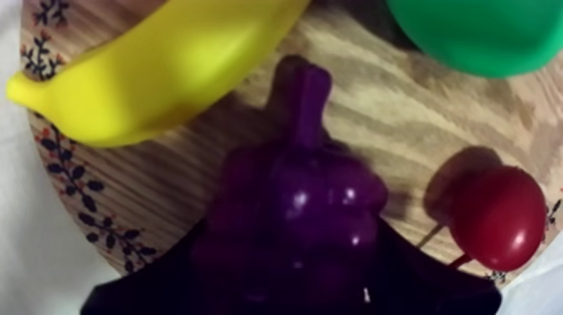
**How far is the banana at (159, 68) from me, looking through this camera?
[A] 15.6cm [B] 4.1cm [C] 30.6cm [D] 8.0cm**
D

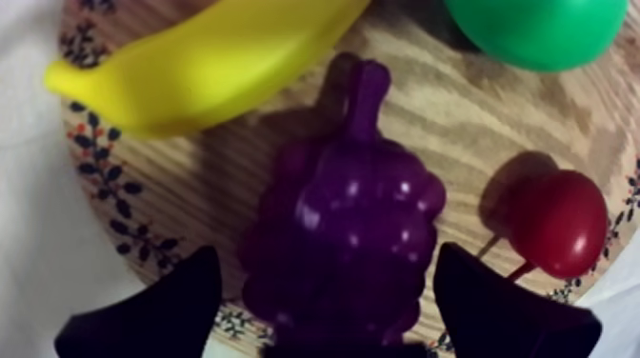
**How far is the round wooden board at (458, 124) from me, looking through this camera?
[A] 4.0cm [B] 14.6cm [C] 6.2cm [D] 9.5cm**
B

